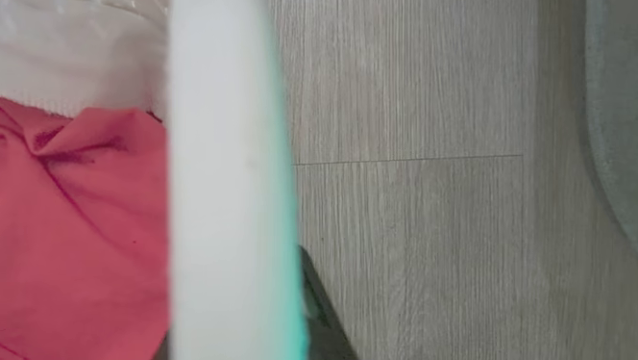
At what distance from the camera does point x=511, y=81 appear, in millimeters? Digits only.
373
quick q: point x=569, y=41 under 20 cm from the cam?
No.
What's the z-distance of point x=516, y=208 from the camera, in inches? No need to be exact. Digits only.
15
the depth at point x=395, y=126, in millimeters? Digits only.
376
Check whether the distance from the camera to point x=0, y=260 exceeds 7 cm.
Yes.
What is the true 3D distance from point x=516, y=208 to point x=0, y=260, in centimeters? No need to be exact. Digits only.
34
